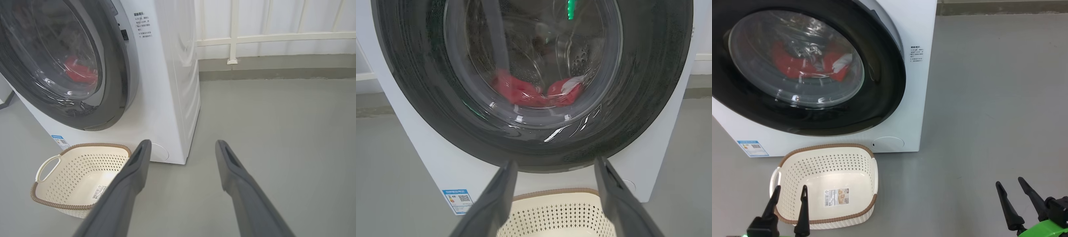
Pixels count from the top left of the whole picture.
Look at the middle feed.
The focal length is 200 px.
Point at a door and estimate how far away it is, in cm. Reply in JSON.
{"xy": [647, 107], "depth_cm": 35.3}
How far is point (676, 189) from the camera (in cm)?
63.1
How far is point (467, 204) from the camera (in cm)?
54.1
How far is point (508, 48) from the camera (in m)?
0.421
